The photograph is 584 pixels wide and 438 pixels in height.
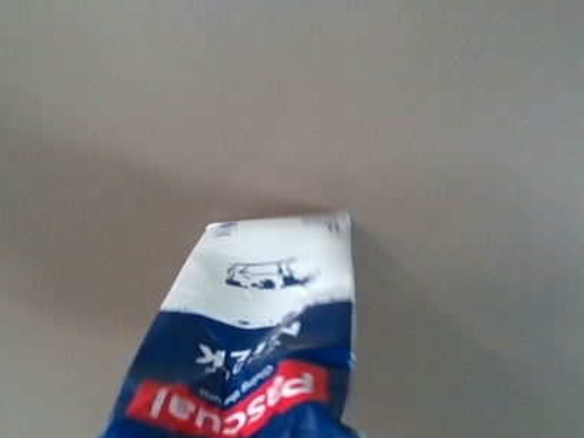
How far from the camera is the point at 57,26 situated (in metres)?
0.27

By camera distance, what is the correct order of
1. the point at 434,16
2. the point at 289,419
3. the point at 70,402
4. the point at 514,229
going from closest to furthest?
the point at 289,419, the point at 434,16, the point at 514,229, the point at 70,402

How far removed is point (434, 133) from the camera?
276 mm

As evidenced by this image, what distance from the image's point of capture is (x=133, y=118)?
0.28 meters

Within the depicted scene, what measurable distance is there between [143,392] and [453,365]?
210 mm

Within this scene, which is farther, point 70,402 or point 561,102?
point 70,402

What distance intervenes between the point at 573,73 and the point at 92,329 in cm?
28.0

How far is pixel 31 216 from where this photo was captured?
29.8cm

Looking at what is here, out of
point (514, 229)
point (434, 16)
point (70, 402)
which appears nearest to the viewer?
point (434, 16)

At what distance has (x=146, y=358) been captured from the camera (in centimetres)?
16.9

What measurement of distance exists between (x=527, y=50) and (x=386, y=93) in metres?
0.07

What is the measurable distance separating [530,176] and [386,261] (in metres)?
0.08

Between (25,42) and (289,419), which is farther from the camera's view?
(25,42)

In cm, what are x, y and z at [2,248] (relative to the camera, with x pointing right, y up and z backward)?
(-15.9, -1.6, -30.4)

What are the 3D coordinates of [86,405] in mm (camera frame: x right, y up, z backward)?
(-125, -113, -330)

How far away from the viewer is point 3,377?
328 mm

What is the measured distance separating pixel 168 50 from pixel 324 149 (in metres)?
0.09

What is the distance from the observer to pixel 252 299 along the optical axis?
0.672 ft

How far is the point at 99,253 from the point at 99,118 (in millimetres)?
72

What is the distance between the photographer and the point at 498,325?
302 mm

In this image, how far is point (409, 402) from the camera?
0.32 metres

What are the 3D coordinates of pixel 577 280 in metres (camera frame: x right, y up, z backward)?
(0.148, -0.032, -0.293)
